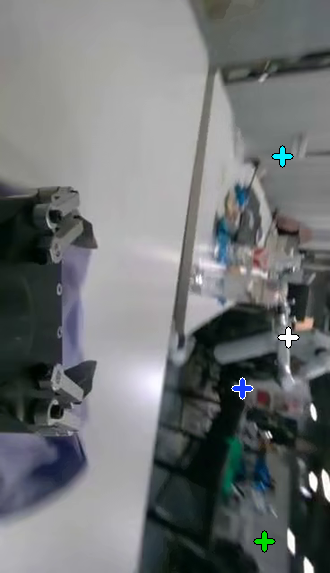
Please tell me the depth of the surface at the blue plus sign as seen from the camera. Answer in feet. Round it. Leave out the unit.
12
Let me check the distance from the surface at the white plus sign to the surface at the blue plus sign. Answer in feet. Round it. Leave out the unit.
6
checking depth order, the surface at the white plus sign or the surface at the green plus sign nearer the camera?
surface at the white plus sign
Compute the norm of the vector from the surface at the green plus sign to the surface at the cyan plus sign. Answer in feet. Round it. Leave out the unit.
23
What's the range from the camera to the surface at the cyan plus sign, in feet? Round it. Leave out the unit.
3
